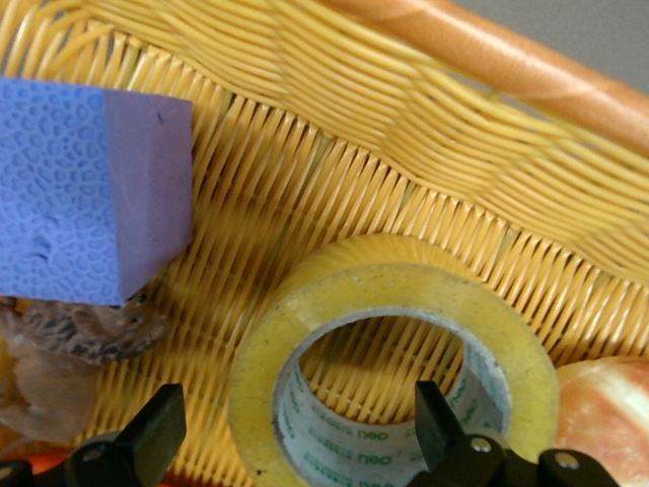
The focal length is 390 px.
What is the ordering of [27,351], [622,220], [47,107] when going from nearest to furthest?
[47,107]
[622,220]
[27,351]

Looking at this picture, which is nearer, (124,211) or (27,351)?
(124,211)

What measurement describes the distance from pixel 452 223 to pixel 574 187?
0.056 m

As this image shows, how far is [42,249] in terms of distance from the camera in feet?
0.366

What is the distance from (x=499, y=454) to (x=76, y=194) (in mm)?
133

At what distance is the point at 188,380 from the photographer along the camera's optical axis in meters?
0.190

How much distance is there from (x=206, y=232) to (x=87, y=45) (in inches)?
3.54

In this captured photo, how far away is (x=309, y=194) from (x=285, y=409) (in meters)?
0.088

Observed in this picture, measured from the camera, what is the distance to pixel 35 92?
0.328ft

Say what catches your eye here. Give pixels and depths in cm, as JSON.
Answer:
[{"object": "tape", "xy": [390, 272], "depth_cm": 12.1}, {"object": "purple cube", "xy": [82, 183], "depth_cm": 10.8}]

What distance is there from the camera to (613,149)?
9.5 cm

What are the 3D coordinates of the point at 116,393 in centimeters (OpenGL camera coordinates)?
(-10.6, -7.4, -19.5)

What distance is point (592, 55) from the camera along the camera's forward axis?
15.2 cm

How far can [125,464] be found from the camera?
0.331 feet

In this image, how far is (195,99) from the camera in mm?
163

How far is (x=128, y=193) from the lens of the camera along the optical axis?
121 mm

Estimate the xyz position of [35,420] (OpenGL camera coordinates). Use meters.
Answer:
(-0.128, -0.077, -0.171)

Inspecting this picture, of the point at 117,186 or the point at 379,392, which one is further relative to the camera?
the point at 379,392
